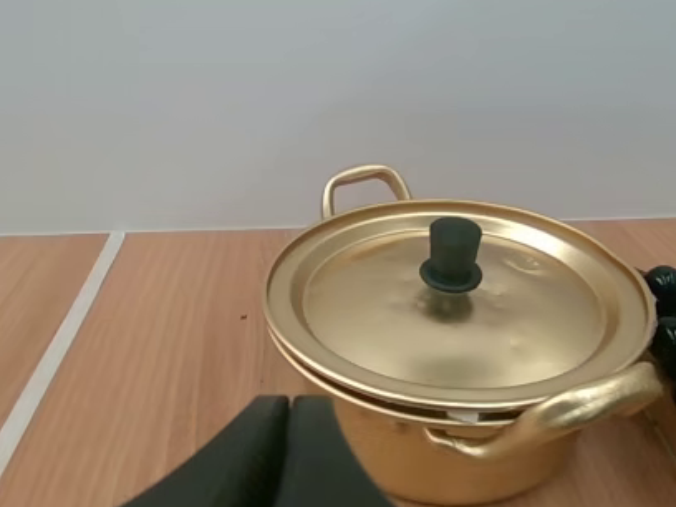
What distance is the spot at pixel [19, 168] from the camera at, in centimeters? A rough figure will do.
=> Around 47 centimeters.
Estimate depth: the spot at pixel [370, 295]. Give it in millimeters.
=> Depth: 282 millimeters.
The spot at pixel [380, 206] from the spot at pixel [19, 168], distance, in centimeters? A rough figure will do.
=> It comes to 28 centimeters.
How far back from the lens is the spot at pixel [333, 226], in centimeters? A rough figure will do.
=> About 34 centimeters.
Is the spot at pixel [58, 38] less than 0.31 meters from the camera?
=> no
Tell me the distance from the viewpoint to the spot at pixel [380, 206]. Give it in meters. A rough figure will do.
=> Maybe 0.35 meters.
